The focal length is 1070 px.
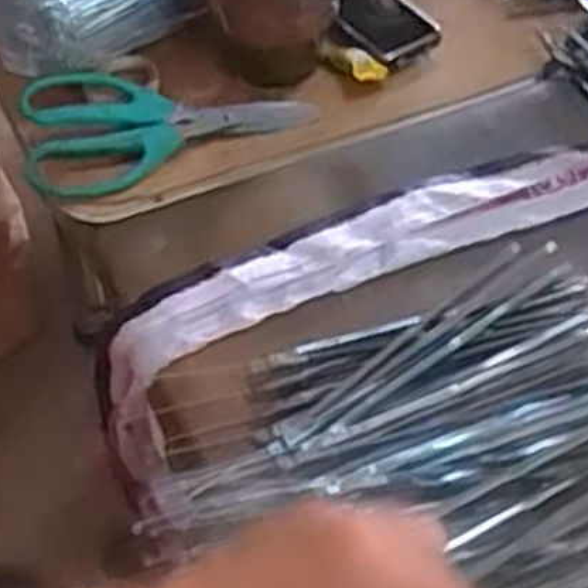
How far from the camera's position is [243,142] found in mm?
669

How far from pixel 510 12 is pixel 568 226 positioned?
0.747 ft

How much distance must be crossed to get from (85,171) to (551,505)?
0.34 metres

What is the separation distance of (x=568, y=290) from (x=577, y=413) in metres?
0.08

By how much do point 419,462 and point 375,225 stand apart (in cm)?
16.4

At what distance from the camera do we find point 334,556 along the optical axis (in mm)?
318

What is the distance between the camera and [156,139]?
25.96 inches

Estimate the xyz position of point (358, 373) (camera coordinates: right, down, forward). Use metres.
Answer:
(0.032, 0.039, 0.538)

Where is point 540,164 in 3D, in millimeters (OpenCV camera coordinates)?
(150, -79, 653)

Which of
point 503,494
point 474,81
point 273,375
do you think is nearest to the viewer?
point 503,494

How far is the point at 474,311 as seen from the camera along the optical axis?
56.5cm

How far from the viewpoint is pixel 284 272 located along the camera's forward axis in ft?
1.93

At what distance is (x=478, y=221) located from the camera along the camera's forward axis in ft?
2.03

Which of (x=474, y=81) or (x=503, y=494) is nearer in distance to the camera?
(x=503, y=494)

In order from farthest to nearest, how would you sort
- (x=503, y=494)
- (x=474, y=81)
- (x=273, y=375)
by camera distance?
1. (x=474, y=81)
2. (x=273, y=375)
3. (x=503, y=494)

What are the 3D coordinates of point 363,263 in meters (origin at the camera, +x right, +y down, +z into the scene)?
(0.039, -0.017, 0.595)

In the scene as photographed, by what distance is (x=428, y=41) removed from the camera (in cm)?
73.0

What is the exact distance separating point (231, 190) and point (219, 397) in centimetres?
15.3

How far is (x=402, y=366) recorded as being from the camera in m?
0.54

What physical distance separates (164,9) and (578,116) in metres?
0.28

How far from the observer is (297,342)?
0.56 meters

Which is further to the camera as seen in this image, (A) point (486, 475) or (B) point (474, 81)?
(B) point (474, 81)
